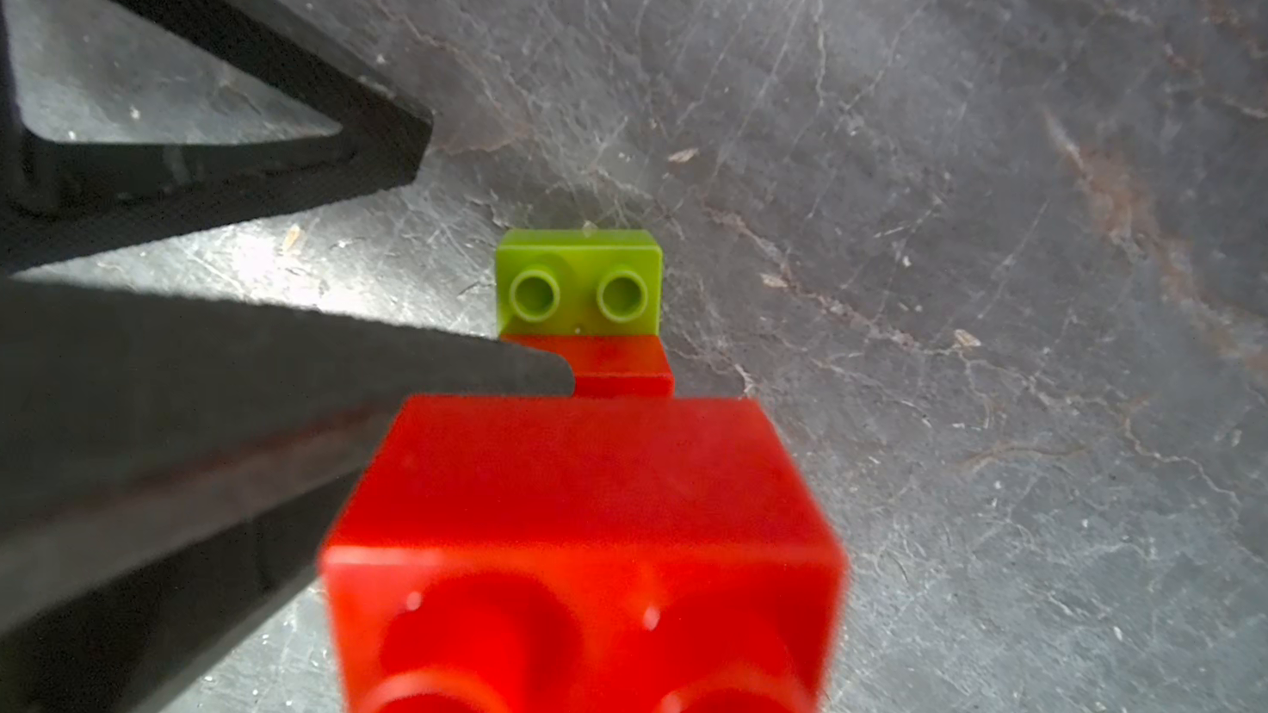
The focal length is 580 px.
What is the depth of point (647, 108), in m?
0.120
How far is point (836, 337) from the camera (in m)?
0.134
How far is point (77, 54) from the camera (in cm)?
11.8
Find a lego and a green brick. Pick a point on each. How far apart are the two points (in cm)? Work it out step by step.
Lego: pixel (621, 366), depth: about 10.1 cm
Green brick: pixel (580, 280), depth: about 11.0 cm
Difference across the image: about 1.6 cm
Depth difference = 11.0 - 10.1 = 0.9 cm
Total distance = sqrt(difference across the image^2 + depth difference^2) = sqrt(1.6^2 + 0.9^2) = 1.8 cm
